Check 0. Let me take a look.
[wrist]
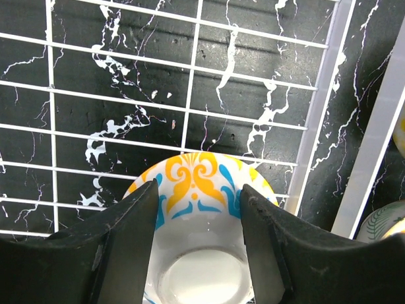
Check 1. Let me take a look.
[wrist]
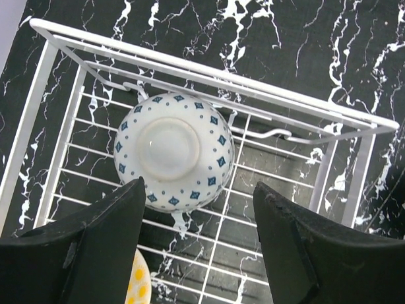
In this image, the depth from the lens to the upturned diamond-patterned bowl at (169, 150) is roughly 0.211 m.
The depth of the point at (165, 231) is 0.297 m.
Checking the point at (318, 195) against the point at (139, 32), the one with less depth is the point at (318, 195).
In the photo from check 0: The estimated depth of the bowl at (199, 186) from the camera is 0.140 m.
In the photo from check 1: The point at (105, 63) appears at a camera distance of 0.306 m.
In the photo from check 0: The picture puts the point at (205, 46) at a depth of 0.198 m.
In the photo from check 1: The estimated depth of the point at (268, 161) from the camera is 0.301 m.
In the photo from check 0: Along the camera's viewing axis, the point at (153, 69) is 0.200 m out.
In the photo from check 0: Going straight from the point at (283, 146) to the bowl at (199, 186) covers 0.117 m.
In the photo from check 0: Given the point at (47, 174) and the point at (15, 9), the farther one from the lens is the point at (47, 174).
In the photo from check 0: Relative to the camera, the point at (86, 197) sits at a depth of 0.228 m.
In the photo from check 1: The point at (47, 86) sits 0.305 m from the camera.
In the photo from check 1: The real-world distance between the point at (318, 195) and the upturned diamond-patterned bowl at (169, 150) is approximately 0.148 m.
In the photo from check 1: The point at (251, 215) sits 0.298 m from the camera.
